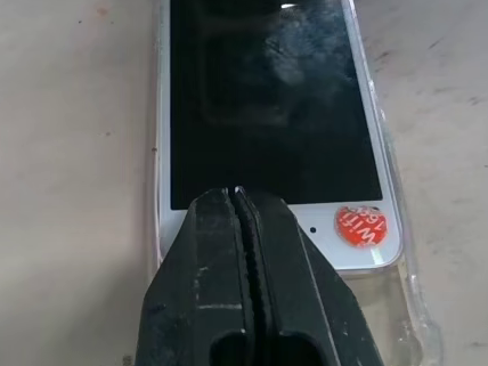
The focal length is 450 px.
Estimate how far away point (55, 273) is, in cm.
10.5
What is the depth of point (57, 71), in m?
0.136
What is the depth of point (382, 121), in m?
0.121
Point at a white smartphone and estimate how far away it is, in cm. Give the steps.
Position in the image: (268, 108)
Edge pixels: (159, 90), (373, 90)
Apparent span = 373 - 159 = 214 px
Actual span ≈ 5.5 cm
Depth = focal length · actual span / apparent span = 450 · 5.5 / 214 = 11.6 cm
